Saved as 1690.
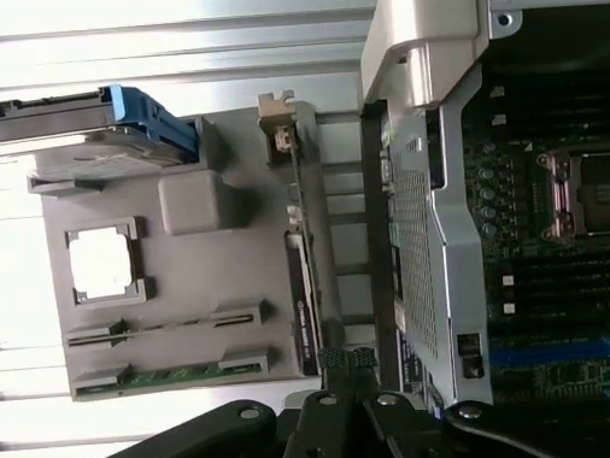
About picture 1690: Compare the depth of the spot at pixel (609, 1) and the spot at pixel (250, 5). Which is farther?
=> the spot at pixel (250, 5)
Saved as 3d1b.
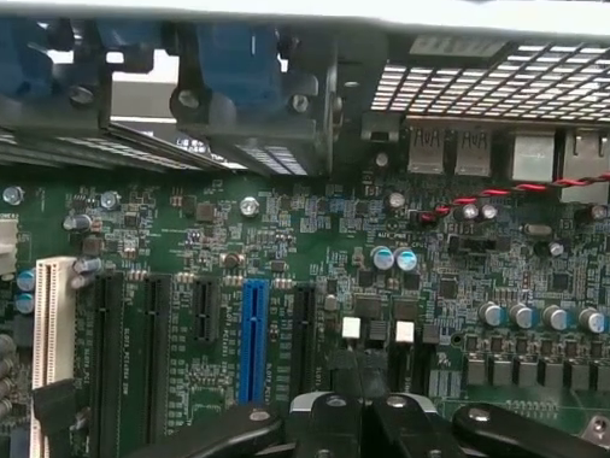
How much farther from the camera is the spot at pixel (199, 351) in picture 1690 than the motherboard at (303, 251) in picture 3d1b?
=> 0.171 m
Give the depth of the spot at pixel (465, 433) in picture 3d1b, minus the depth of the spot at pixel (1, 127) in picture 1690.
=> -0.126 m
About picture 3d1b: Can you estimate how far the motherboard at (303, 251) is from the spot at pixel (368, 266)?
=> 0.028 m
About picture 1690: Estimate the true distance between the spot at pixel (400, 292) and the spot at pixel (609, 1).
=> 0.205 m
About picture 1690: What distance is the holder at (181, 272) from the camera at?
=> 0.367 m
